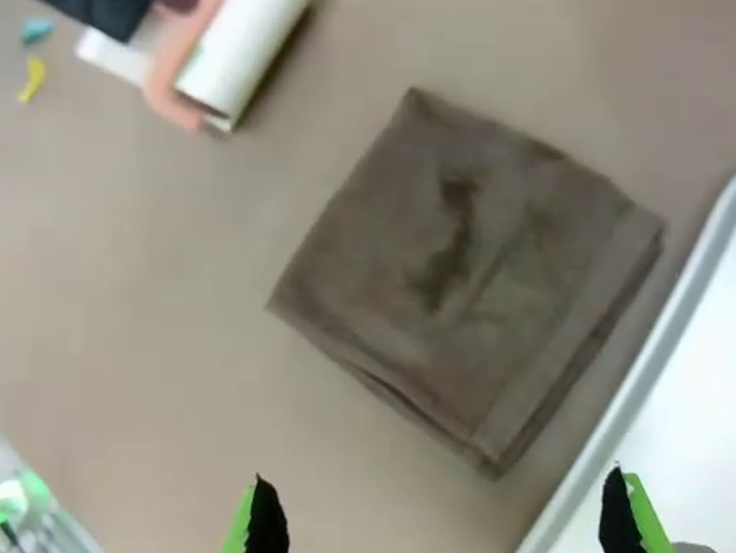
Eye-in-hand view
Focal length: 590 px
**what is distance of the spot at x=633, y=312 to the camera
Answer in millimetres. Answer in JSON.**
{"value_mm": 289}

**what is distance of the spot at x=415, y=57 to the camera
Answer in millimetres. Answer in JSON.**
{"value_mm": 352}

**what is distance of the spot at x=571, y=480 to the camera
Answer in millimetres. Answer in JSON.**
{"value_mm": 263}

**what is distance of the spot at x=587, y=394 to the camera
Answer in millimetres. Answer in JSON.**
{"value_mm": 292}

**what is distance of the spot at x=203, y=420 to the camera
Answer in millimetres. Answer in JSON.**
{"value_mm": 375}

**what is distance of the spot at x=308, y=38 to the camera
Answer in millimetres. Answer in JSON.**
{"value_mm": 382}

